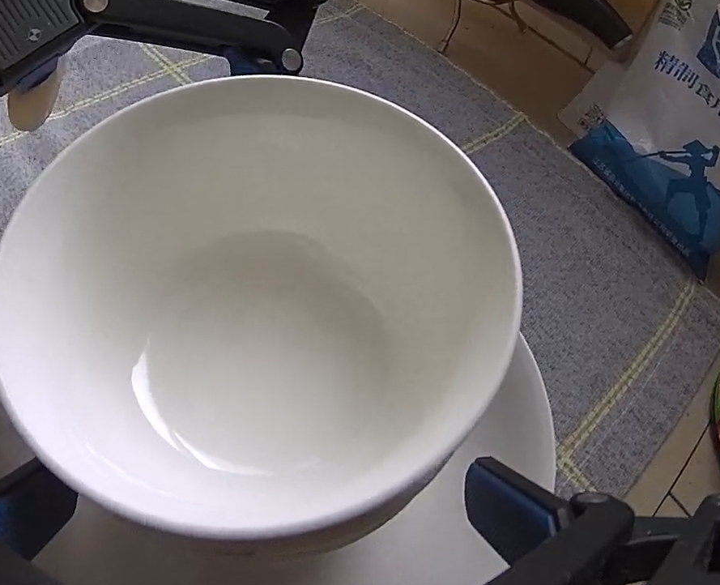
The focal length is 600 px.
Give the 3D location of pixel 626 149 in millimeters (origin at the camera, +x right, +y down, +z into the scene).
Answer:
(157, -83, 326)

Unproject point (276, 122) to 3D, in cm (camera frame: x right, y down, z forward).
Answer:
(-1.9, -4.1, 14.1)

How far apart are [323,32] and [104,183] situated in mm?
301

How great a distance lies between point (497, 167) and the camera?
0.334 metres

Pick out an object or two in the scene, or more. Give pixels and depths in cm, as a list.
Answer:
- grey mat (375, 47): 38.4 cm

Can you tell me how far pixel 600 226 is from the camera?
1.061 feet

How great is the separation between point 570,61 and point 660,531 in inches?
16.90

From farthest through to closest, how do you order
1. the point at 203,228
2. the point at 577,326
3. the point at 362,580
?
the point at 577,326 > the point at 362,580 > the point at 203,228

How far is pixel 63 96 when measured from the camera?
0.309 metres

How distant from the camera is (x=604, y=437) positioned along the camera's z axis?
248 millimetres

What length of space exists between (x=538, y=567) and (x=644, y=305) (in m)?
0.257

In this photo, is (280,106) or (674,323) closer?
(280,106)

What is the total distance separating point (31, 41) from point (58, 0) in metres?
0.014

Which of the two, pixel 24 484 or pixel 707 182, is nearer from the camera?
pixel 24 484

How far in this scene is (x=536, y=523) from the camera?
0.316 feet

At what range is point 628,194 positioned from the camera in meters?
0.332

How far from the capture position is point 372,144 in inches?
5.59

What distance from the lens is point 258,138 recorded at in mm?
142
